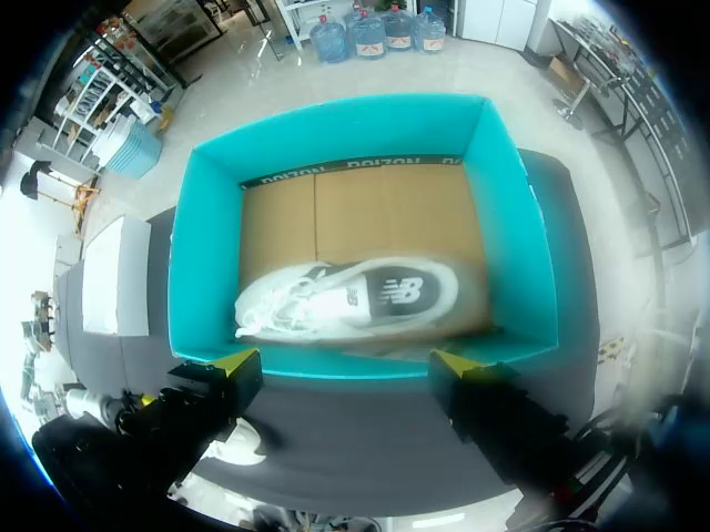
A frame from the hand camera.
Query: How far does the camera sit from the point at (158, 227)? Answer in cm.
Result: Roughly 44.5 cm.
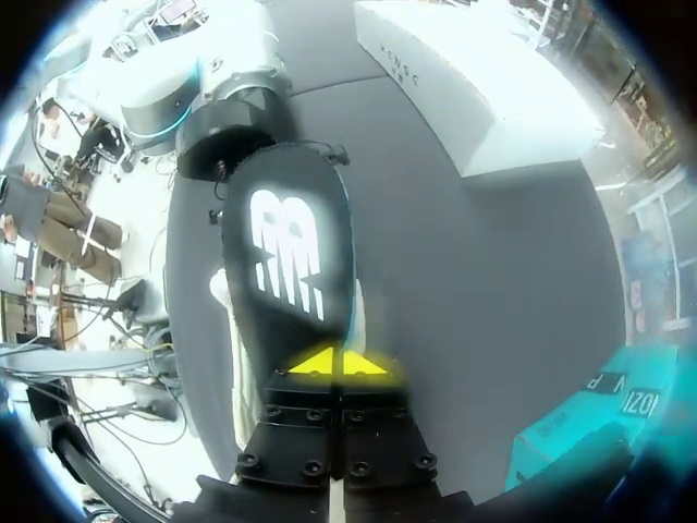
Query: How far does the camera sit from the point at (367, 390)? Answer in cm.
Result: Roughly 7.7 cm.
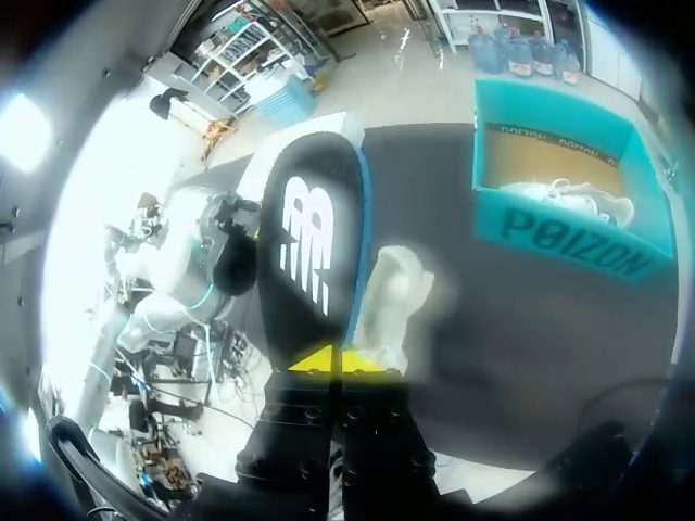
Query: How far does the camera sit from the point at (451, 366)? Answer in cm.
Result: Roughly 32.9 cm.
